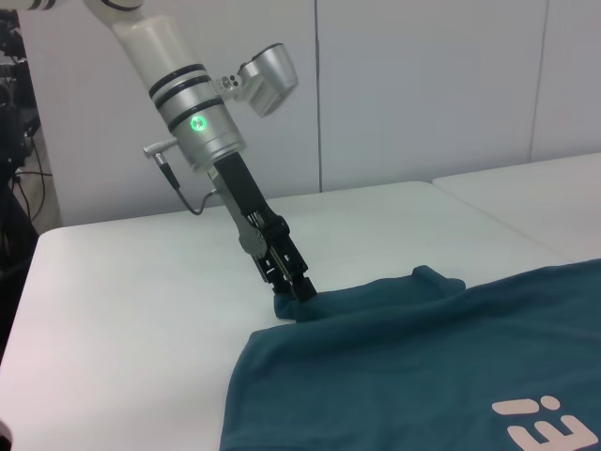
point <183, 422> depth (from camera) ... 43.1 cm
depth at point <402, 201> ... 85.7 cm
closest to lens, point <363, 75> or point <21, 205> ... point <363, 75>
